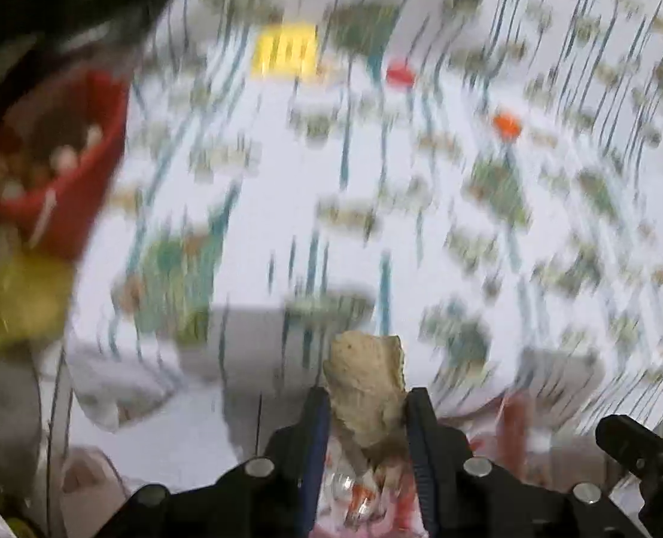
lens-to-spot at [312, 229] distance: 23 cm
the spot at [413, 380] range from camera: 20 cm
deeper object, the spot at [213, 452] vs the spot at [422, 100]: the spot at [213, 452]
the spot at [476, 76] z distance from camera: 33 cm
